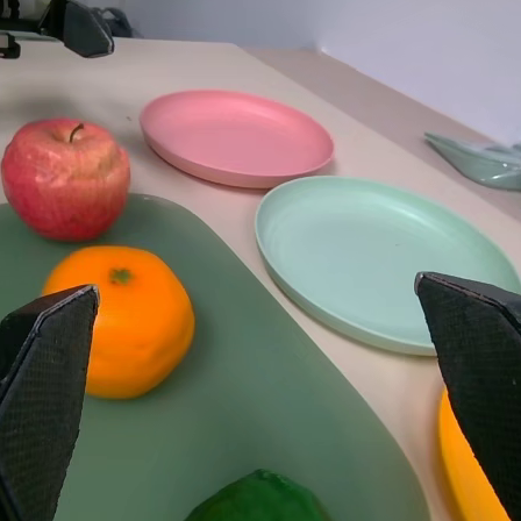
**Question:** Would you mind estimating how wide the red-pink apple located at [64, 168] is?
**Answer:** Looks like 3.0 inches.

